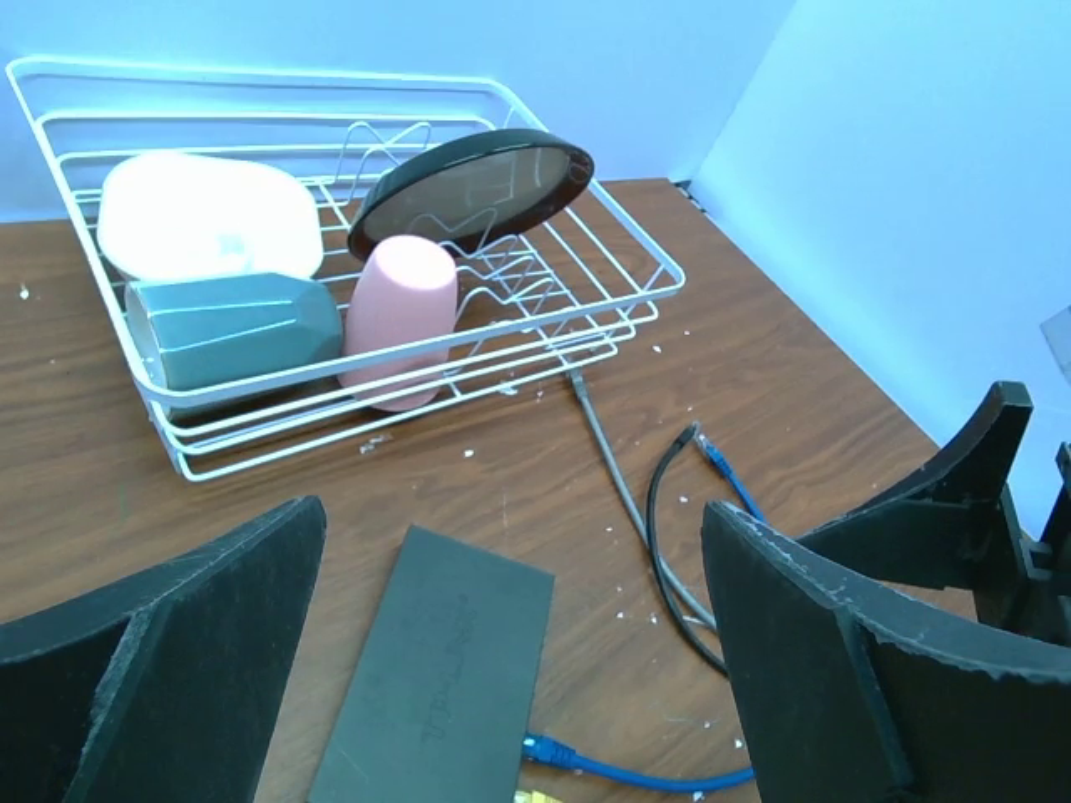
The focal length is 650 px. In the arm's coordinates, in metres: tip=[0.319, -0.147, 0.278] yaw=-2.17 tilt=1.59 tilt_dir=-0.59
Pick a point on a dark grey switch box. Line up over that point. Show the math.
Dark grey switch box: at (432, 720)
Spot straight below the gripper: (368, 775)
Offset right in the image ≈ 0.029 m
Offset up in the image ≈ 0.029 m
Image right, in the arm's axes = (cos(yaw), sin(yaw)) = (cos(-2.17), sin(-2.17)) = (-0.564, -0.826)
Image up, in the arm's axes = (-sin(yaw), cos(yaw)) = (0.826, -0.564)
Move = offset right × image right + offset up × image up = 0.029 × (-0.564, -0.826) + 0.029 × (0.826, -0.564) = (0.008, -0.040) m
New position = tip + move = (0.319, -0.147) + (0.008, -0.040) = (0.327, -0.187) m
Distance to move = √(0.008² + (-0.040)²) = 0.041 m
Already lined up (within 0.02 m)? 0.041 ≥ 0.02, so no
